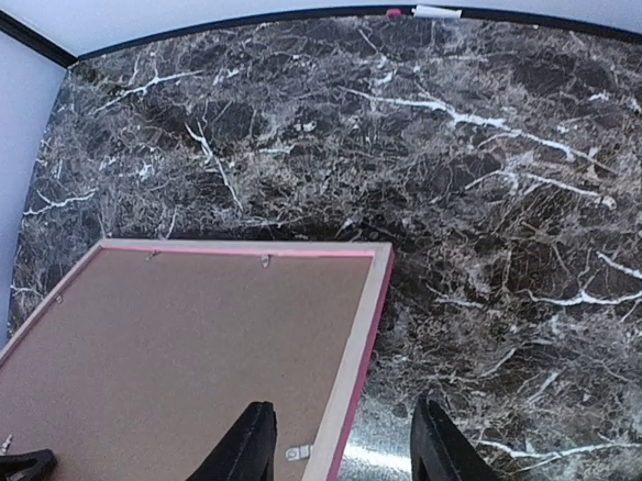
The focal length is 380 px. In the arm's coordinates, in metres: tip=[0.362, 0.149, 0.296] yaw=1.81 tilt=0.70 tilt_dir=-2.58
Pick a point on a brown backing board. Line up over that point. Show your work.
Brown backing board: at (128, 376)
Where the gripper would land: (418, 336)
Gap right in the picture: about -0.225 m
Gap up in the picture: about -0.035 m
Picture right, in the arm's axes = (cos(yaw), sin(yaw)) = (cos(1.81), sin(1.81)) = (-0.237, 0.972)
Picture up, in the arm's axes = (-sin(yaw), cos(yaw)) = (-0.972, -0.237)
Move = gap right * picture right + gap up * picture up = -0.225 * (-0.237, 0.972) + (-0.035) * (-0.972, -0.237) = (0.087, -0.210) m
Target = tip + move = (0.362, 0.149) + (0.087, -0.210) = (0.449, -0.061) m
Length of the move = sqrt(0.087^2 + (-0.210)^2) = 0.227 m
Lined up before moving (within 0.02 m)? 0.227 >= 0.02, so no
